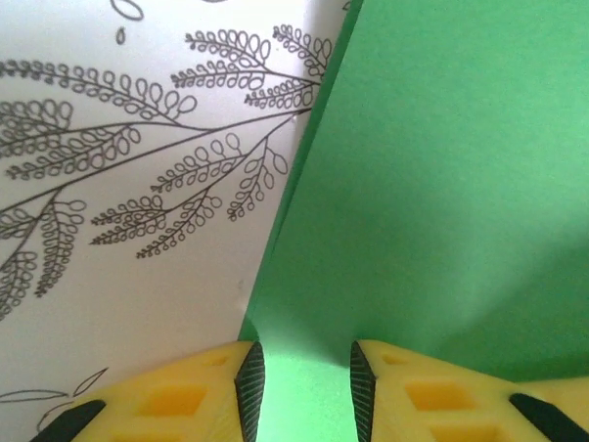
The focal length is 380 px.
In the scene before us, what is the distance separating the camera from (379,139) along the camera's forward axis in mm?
77

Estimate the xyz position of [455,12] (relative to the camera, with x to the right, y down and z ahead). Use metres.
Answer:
(0.030, -0.039, 0.070)

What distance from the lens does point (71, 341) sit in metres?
0.068

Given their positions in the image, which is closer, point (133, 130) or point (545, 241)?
point (133, 130)

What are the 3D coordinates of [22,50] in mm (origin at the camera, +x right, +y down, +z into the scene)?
(-36, -23, 51)

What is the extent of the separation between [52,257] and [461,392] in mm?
73

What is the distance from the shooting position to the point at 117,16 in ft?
0.180

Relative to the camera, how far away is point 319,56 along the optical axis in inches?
2.93

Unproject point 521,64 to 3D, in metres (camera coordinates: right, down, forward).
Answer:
(0.045, -0.031, 0.074)

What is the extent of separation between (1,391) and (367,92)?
0.084m

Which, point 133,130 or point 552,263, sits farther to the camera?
point 552,263

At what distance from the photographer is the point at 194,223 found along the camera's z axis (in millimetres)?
73

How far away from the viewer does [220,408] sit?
0.061 meters

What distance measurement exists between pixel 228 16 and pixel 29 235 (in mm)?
47

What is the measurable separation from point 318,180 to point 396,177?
17 mm

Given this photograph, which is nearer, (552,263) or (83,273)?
(83,273)

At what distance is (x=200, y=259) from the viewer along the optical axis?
0.076 m

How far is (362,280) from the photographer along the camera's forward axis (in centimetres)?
8.7

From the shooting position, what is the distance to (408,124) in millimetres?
77

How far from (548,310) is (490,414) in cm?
5.2
